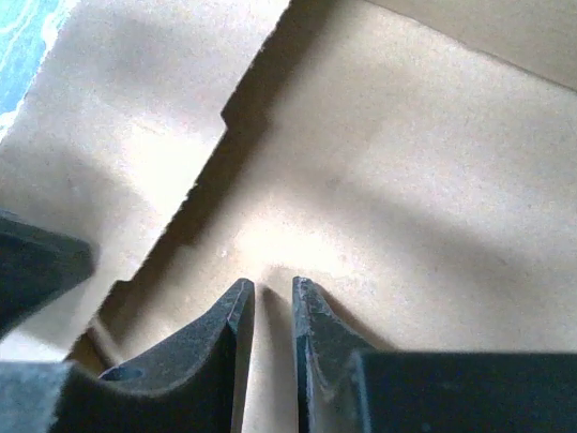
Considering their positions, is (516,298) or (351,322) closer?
(516,298)

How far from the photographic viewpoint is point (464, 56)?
0.146 m

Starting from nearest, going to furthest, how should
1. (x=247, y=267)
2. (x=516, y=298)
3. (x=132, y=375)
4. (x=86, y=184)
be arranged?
(x=132, y=375) < (x=516, y=298) < (x=86, y=184) < (x=247, y=267)

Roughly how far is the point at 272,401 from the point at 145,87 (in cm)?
10.7

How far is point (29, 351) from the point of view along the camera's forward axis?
0.498 ft

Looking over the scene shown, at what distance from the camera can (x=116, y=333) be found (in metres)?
0.198

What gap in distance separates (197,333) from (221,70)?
0.078m

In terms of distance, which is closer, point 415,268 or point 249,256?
point 415,268

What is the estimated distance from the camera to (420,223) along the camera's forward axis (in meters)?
0.141

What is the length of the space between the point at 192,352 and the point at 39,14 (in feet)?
0.990

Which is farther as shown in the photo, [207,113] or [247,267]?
[247,267]

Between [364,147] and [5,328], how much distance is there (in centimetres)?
11.9

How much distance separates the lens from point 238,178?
0.182m

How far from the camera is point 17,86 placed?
0.968 feet

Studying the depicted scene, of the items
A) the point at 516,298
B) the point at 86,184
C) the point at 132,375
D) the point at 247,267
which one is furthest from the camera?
the point at 247,267

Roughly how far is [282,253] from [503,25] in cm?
9.8

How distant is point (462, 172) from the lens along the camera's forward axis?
0.451 feet

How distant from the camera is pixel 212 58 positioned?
0.447 feet

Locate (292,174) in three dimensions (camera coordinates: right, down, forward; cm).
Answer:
(0.2, -1.5, 16.9)

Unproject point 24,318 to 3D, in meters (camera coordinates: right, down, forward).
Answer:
(-0.073, 0.028, 0.127)

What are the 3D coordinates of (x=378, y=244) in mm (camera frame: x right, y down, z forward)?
(28, 9, 146)

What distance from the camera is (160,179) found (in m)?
0.138

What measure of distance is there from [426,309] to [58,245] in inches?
4.18
